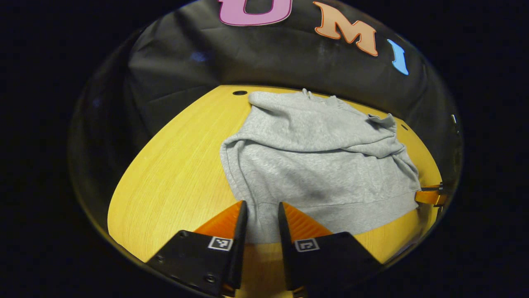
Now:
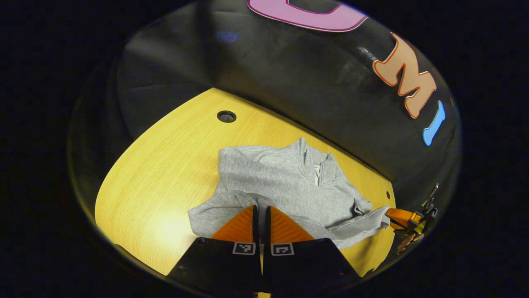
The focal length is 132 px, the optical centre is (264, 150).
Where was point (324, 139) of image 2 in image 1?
[319, 93]
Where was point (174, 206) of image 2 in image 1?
[220, 133]
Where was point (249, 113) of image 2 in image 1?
[256, 89]
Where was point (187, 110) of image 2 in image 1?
[211, 96]
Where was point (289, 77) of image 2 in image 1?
[272, 56]
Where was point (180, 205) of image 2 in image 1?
[225, 131]
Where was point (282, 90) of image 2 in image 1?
[271, 67]
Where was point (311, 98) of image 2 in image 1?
[292, 65]
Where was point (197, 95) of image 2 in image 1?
[213, 90]
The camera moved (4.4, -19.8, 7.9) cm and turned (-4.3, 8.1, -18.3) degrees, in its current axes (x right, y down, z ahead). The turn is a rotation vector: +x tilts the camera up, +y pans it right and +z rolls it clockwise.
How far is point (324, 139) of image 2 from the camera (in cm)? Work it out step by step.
Match in image 1: (319, 93)
Lens distortion: too large to triangulate
Depth by eye ≈ 43.5 cm
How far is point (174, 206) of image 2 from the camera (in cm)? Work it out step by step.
Match in image 1: (220, 133)
Lens distortion: too large to triangulate
Depth by eye ≈ 16.3 cm
